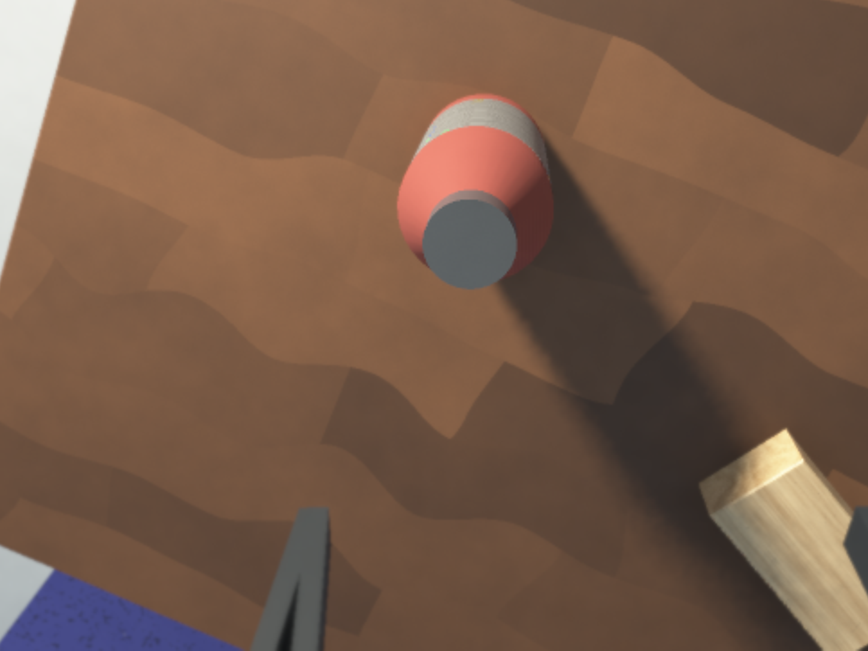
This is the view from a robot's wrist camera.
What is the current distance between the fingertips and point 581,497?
37.6 cm, roughly.
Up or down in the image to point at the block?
Down, as the camera sees it.
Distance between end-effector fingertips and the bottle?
Looks like 18.9 cm.
